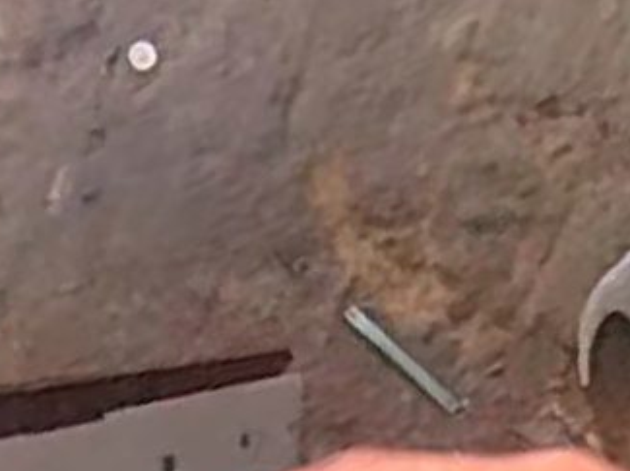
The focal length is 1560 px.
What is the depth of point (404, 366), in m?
0.767
